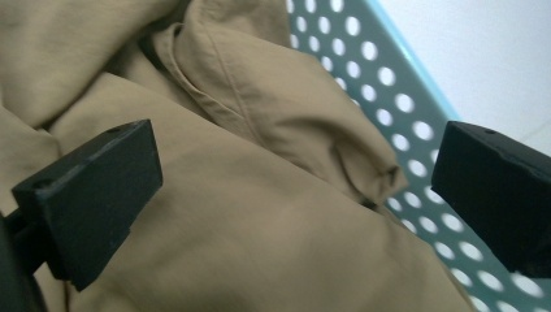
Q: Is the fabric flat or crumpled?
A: Crumpled
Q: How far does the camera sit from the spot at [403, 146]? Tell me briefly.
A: 141 mm.
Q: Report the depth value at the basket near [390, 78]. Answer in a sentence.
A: It's about 132 mm away.
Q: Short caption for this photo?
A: Gripper above brown fabric in a basket
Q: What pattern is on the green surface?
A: Rows of round holes
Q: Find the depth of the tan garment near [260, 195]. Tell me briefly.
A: 116 mm, roughly.
